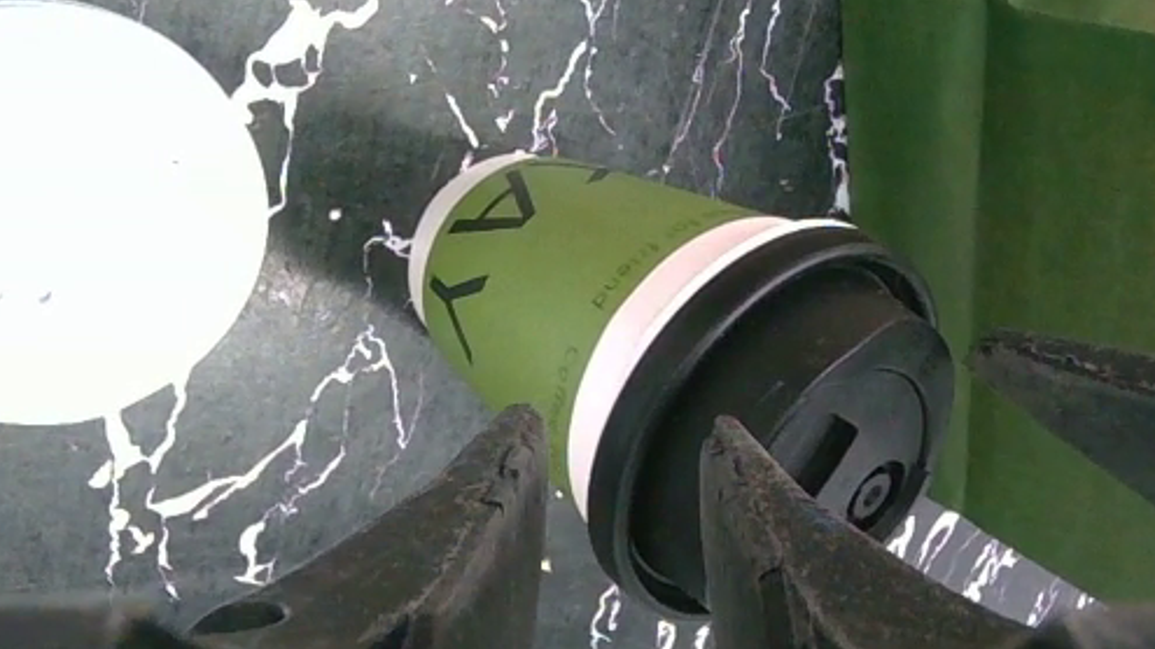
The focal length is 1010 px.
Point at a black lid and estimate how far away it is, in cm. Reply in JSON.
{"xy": [801, 351], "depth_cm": 17.8}
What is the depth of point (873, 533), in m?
0.22
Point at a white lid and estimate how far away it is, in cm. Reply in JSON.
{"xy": [17, 187], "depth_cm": 19.5}
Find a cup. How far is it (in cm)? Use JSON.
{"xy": [642, 309], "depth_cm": 18.8}
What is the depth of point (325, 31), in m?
0.23
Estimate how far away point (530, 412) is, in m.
0.15
